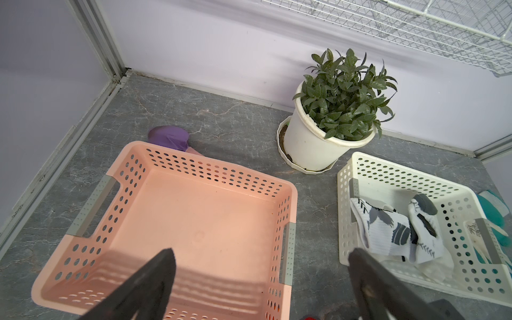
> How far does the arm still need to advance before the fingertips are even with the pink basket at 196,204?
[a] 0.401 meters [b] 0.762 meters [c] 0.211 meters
[c]
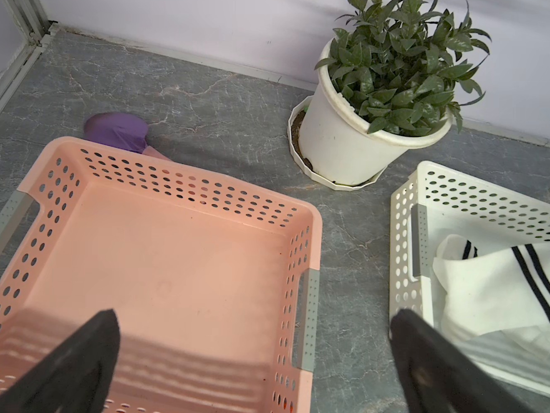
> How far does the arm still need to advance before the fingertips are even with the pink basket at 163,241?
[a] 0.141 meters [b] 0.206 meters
[b]
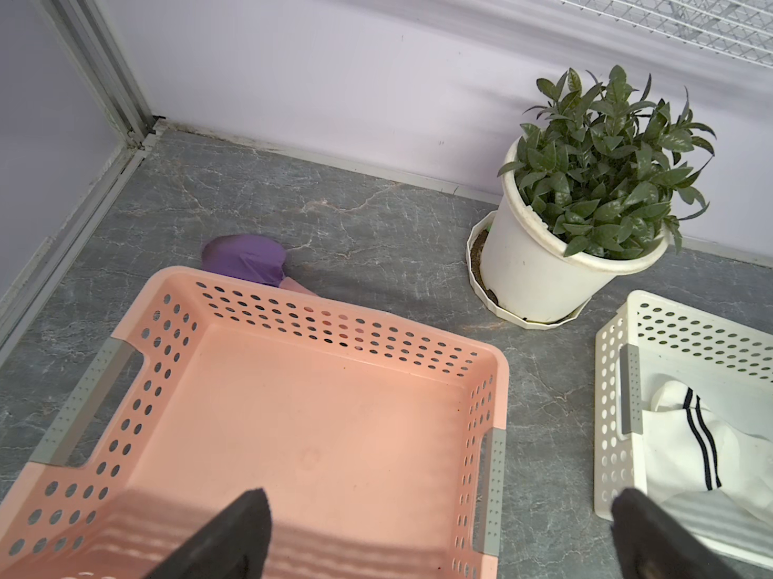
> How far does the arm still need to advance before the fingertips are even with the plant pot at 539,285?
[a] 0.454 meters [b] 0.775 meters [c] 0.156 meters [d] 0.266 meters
[d]
